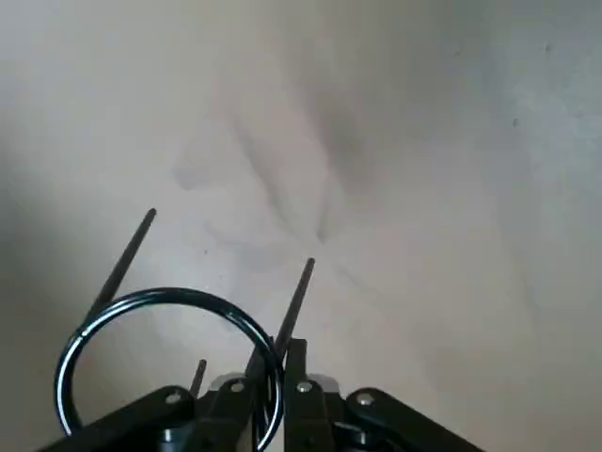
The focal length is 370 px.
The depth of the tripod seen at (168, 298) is 14 centimetres.
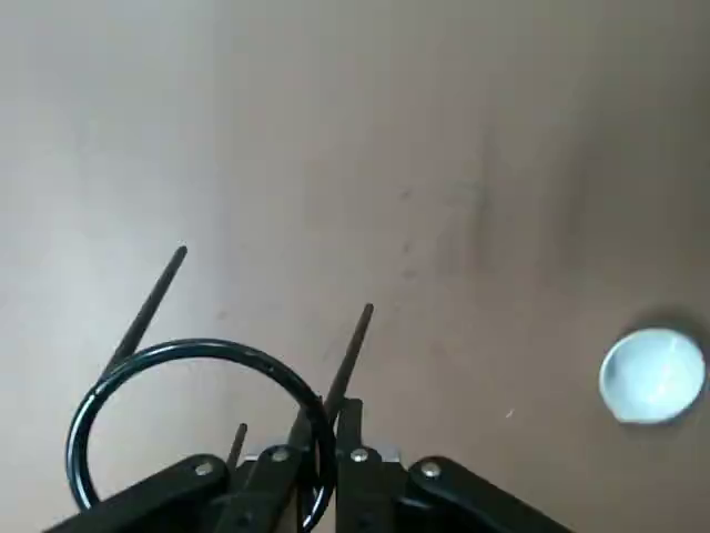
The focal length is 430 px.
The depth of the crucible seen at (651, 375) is 31 centimetres.
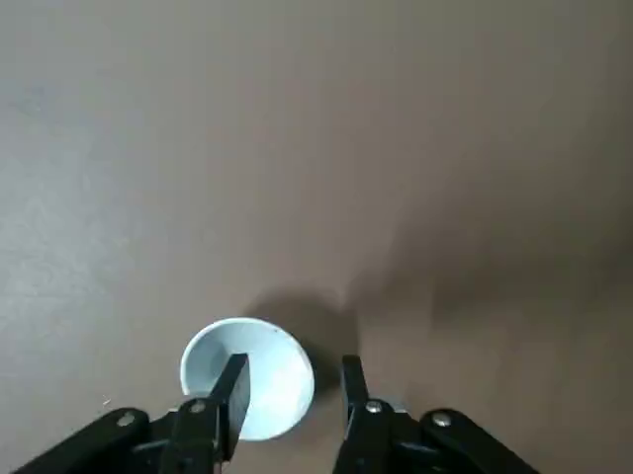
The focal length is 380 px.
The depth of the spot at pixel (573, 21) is 16 centimetres.
